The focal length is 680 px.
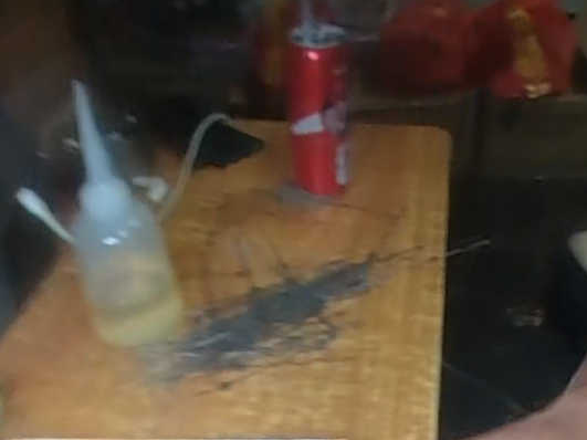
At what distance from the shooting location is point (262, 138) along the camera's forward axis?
0.735 m

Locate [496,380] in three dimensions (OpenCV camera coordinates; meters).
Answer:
(0.429, 0.339, 1.413)

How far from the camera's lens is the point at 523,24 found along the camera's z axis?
186.8cm

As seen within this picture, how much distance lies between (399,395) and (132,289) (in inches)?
8.14

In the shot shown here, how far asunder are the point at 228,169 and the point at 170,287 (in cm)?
20.8

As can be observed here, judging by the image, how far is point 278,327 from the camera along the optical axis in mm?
494

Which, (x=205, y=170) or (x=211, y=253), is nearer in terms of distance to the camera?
(x=211, y=253)

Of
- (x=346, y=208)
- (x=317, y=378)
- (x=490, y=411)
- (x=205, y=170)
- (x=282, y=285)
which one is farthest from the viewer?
(x=490, y=411)

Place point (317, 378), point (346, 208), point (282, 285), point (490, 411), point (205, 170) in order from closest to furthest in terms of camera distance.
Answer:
1. point (317, 378)
2. point (282, 285)
3. point (346, 208)
4. point (205, 170)
5. point (490, 411)

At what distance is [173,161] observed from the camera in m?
0.702

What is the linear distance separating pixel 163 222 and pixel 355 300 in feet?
0.661

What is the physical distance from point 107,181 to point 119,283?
0.298ft

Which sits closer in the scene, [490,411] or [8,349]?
[8,349]

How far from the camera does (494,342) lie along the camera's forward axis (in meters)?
1.491

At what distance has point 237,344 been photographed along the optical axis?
0.482 metres

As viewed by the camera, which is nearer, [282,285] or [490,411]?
[282,285]

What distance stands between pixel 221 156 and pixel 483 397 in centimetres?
89.4

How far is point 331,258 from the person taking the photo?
55.6 cm

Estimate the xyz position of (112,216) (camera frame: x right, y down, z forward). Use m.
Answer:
(-0.122, -0.003, 0.461)

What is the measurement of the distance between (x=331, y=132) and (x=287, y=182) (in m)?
0.093

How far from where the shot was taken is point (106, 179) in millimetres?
438

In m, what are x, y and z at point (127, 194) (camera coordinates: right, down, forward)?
(-0.111, -0.017, 0.457)

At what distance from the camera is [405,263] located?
1.786 feet
